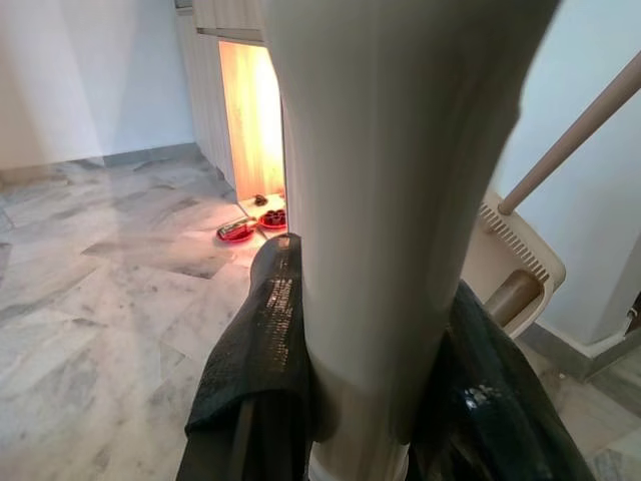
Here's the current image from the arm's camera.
the camera and the spot at (298, 347) less than 0.03 m apart? Nope.
The spot at (298, 347) and the spot at (42, 451): distance in meters? About 1.141 m.
More than 2 m between the camera and the spot at (42, 451)? Nope.
Distance of the spot at (315, 404) from the lens in meters? About 0.067 m.
depth check: the spot at (600, 309) vs the spot at (446, 196), which is farther The spot at (600, 309).
distance camera the spot at (605, 410)
Report lengths in meters. About 0.968 m.
How far away does the spot at (132, 421) sit from the point where this was shot in meters? About 0.957 m.
